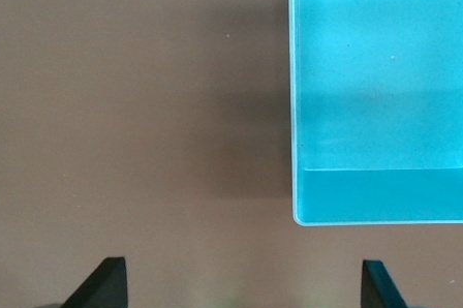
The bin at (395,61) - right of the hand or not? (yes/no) Yes.
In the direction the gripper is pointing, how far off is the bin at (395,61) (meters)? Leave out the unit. 0.312
